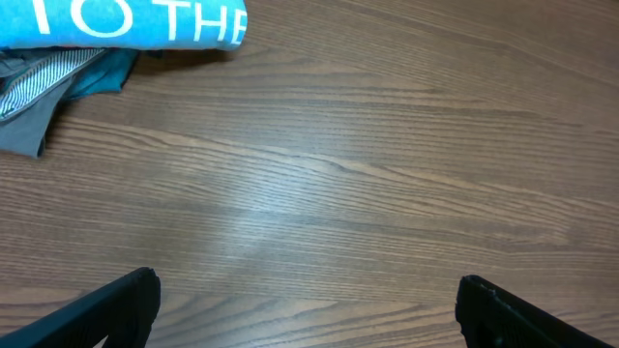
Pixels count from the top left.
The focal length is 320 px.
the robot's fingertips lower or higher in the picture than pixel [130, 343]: Higher.
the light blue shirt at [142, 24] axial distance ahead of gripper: 21cm.
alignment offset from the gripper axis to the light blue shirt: 14cm left, 7cm up.
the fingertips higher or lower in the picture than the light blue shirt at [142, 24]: Lower.
